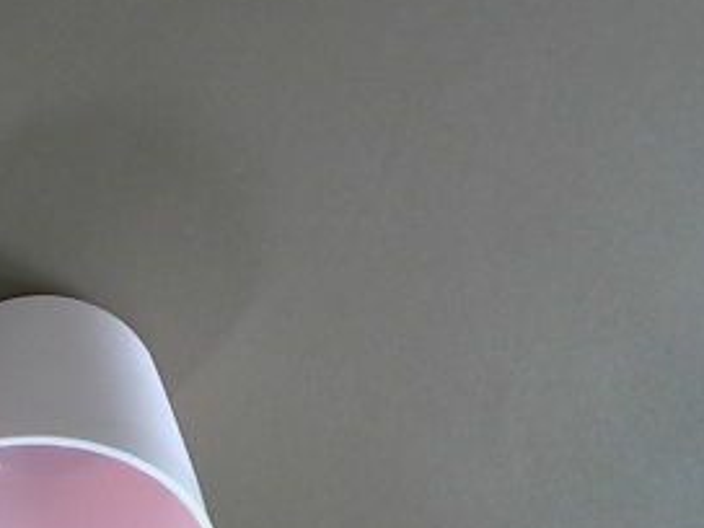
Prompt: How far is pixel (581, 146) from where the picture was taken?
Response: 30.9 cm

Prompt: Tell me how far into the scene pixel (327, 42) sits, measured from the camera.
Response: 28.5 cm

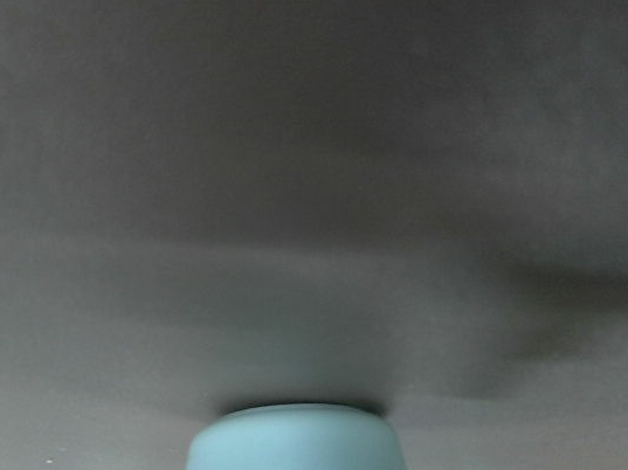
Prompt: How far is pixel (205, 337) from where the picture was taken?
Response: 9.5 cm

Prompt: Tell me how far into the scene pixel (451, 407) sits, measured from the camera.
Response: 14.2 cm

